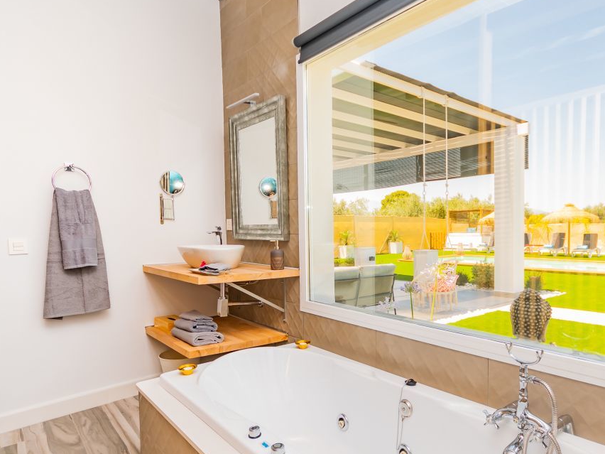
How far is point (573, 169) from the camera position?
145cm

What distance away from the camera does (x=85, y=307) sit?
286 centimetres

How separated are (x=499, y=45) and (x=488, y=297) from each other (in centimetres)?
103

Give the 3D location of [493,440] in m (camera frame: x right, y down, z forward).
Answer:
(0.68, 0.75, 1.43)

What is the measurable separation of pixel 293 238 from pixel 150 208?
3.68ft

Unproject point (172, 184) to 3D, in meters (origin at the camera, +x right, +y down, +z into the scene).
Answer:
(-0.93, -0.30, 3.25)

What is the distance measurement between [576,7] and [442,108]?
2.03 ft

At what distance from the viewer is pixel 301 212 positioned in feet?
8.83

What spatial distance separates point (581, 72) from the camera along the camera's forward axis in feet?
4.71

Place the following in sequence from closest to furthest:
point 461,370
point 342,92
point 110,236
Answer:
point 461,370
point 342,92
point 110,236

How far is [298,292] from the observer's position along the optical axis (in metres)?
2.72

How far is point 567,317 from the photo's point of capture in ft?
4.81

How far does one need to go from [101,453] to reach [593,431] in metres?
2.33

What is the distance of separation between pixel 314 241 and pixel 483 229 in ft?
3.77

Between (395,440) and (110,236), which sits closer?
(395,440)

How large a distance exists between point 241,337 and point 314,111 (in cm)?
147

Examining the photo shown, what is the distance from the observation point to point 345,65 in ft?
8.18

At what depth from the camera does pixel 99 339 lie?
118 inches

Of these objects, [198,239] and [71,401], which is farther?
[198,239]

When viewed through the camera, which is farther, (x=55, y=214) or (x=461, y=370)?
(x=55, y=214)

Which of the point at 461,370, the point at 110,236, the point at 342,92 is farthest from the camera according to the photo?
the point at 110,236

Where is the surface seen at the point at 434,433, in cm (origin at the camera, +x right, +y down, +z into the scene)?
(53, 82, 164)

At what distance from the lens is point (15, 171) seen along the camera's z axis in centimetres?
272
